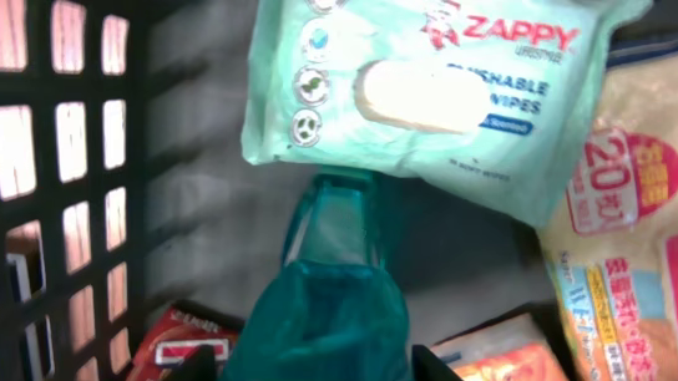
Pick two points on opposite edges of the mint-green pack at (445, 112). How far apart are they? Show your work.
Physical size ≈ 12.2 cm
Edges: (247, 112), (592, 112)
Size in the image = 592 − 247 = 345 px
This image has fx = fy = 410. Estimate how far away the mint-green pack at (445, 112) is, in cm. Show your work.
Distance = focal length × physical size / size in the image = 410 × 12.2 / 345 = 14.5 cm
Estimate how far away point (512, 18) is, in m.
0.125
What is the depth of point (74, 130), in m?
0.133
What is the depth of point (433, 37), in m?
0.130
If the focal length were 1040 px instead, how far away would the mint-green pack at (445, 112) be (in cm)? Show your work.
Distance = focal length × physical size / size in the image = 1040 × 12.2 / 345 = 36.8 cm
